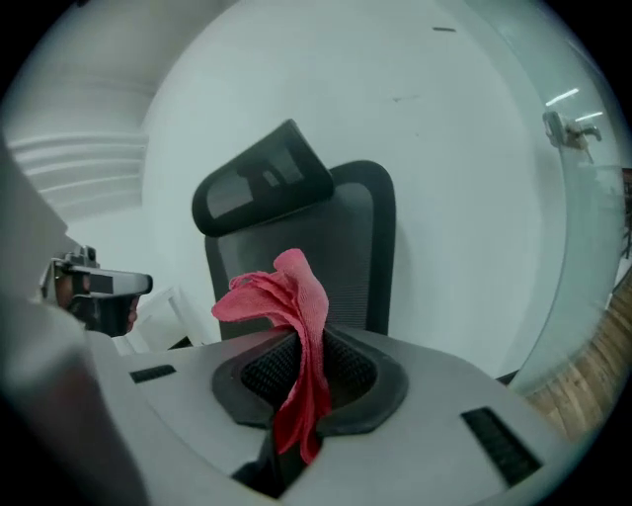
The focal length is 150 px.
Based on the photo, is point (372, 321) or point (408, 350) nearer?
point (408, 350)

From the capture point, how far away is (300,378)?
0.090 meters

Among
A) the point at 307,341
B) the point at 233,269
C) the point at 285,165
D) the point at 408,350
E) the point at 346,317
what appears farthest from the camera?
the point at 233,269

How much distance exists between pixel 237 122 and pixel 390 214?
583 millimetres

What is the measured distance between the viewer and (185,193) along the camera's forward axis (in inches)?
22.54

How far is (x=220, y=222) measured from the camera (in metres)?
0.333

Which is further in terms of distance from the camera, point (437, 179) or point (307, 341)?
point (437, 179)

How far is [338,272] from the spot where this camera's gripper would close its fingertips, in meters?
0.176

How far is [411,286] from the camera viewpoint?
0.318 m

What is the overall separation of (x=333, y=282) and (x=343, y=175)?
0.662 feet

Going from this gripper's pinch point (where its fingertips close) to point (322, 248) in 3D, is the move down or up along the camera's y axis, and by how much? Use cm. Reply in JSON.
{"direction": "up", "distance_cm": 5.7}

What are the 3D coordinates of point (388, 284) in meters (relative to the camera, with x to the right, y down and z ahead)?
(0.127, 0.059, 0.244)

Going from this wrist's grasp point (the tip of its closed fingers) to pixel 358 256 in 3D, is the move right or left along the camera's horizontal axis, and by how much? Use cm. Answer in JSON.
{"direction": "right", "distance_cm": 8.2}

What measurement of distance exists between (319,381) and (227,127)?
0.718 meters

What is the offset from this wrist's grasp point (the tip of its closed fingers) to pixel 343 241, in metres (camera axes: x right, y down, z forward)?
(0.055, -0.069, 0.160)

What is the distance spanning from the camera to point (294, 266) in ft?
0.345

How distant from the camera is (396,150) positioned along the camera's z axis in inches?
10.87

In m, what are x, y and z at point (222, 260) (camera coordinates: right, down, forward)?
(-0.287, 0.030, 0.413)

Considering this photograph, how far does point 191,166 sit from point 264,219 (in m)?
0.611

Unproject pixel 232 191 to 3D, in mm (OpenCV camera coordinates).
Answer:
(-192, -136, 303)

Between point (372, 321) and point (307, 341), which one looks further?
point (372, 321)

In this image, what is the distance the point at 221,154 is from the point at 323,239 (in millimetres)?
528

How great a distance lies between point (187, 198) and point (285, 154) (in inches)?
26.60

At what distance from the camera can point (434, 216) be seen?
0.276 meters

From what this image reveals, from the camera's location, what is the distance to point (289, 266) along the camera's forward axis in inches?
4.13

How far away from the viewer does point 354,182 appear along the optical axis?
0.250m

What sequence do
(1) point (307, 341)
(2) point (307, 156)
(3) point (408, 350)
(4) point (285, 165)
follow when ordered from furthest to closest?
(4) point (285, 165)
(2) point (307, 156)
(1) point (307, 341)
(3) point (408, 350)
